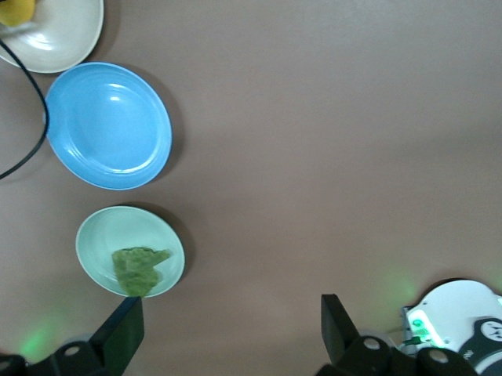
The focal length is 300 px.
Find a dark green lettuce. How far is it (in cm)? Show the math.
Pixel: (138, 270)
Opposite edges: (114, 270), (160, 273)
Apparent size = sqrt((160 - 114)**2 + (273 - 270)**2) = 46 px
Physical size ~ 8.3 cm
Distance from the camera = focal length * physical size / apparent size = 300 * 8.3 / 46 = 54.1 cm
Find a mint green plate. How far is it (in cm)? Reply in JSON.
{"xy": [94, 235], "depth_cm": 55.1}
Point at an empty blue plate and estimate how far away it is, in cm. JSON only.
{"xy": [110, 126], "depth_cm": 48.1}
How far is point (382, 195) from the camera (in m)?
0.52
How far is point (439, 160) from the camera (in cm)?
49.1
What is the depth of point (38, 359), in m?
0.70
